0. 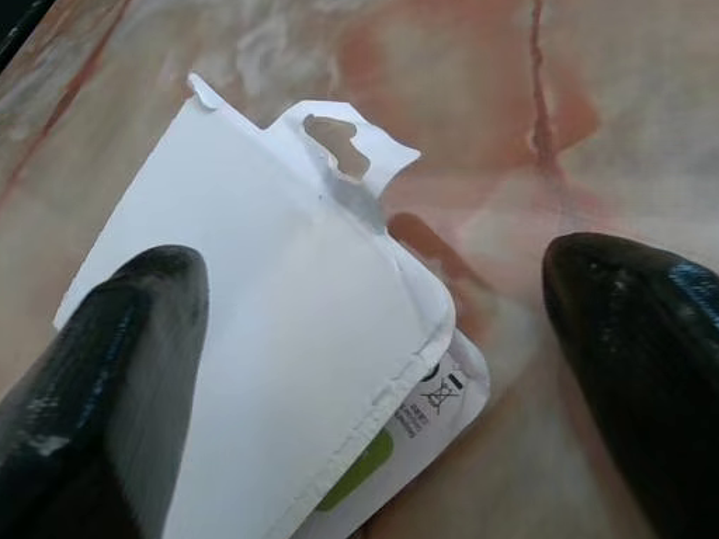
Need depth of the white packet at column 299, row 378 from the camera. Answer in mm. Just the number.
111
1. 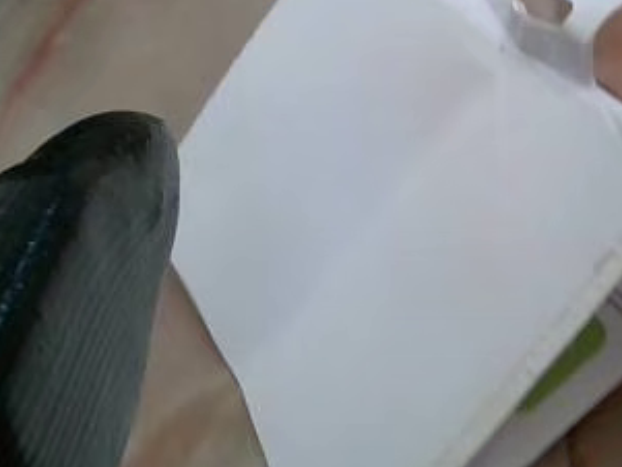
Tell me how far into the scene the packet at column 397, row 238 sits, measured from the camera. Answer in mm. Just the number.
152
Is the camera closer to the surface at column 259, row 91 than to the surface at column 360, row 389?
no
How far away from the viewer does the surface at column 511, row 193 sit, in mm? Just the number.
134
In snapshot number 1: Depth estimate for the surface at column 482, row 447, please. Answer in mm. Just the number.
125
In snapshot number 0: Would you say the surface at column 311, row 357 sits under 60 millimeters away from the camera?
no
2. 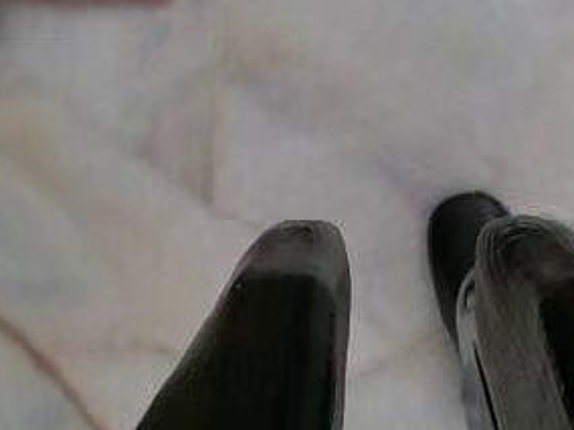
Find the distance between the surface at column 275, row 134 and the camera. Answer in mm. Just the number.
670
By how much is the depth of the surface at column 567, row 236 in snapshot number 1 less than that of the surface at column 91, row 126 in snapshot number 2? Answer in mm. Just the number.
586
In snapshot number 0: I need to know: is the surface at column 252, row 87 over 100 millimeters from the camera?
yes
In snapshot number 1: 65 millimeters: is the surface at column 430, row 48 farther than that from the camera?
yes
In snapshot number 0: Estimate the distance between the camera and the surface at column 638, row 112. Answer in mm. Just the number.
116
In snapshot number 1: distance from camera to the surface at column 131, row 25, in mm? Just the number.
300
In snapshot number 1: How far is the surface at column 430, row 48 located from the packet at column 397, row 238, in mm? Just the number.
36
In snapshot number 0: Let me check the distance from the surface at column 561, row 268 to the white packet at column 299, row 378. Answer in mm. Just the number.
52
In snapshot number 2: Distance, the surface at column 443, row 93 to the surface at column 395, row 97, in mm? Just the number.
38
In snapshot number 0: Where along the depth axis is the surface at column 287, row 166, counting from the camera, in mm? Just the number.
131
